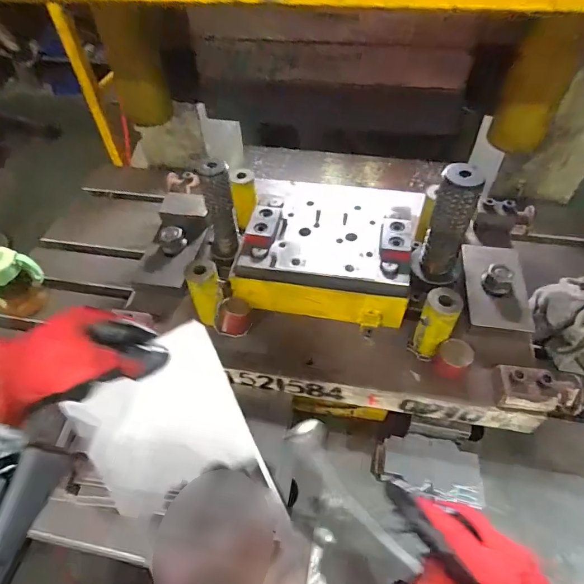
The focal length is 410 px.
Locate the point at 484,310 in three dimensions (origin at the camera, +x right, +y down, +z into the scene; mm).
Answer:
(257, 24, 552)

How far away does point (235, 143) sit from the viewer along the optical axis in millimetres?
1221

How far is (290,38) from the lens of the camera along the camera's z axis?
1.084ft

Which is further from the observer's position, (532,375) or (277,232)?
(277,232)

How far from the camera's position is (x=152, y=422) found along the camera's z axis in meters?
0.34

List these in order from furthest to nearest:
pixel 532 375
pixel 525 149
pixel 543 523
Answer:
pixel 543 523, pixel 532 375, pixel 525 149

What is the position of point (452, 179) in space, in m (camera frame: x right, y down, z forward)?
(0.181, -0.127, 0.466)

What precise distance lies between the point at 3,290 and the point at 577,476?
95.2 cm

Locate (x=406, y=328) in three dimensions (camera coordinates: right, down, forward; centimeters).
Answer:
(15.7, 4.9, 56.7)

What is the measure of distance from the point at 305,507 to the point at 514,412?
0.31 metres

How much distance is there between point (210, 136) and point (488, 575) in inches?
38.72

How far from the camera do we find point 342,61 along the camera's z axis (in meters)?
0.34

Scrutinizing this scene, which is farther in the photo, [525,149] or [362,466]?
[362,466]

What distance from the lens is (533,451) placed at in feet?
1.95

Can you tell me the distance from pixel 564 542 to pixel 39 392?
2.033 ft

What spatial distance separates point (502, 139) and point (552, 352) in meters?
0.52

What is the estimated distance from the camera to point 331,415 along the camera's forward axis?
23.62 inches

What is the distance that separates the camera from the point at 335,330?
0.57m

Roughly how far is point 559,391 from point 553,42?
37.0 cm

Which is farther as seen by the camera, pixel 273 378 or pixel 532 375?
pixel 273 378

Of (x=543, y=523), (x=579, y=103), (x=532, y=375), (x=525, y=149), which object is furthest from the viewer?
(x=579, y=103)

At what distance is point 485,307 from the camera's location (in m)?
0.55

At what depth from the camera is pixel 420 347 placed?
0.54 meters
